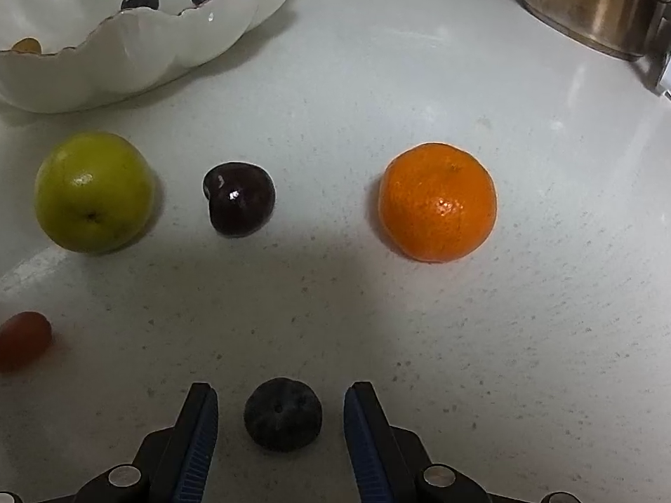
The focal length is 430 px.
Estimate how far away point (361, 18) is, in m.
0.287
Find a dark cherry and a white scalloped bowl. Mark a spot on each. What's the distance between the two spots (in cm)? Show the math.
Dark cherry: pixel (237, 189), depth ≈ 15.6 cm
White scalloped bowl: pixel (104, 53), depth ≈ 16.8 cm
Gap in the image plane ≈ 9.6 cm
Depth gap = 16.8 - 15.6 = 1.2 cm
Straight-line distance = sqrt(gap in the image plane^2 + depth gap^2) = sqrt(9.6^2 + 1.2^2) = 9.7 cm
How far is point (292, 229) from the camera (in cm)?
17.1
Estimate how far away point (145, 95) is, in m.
0.236
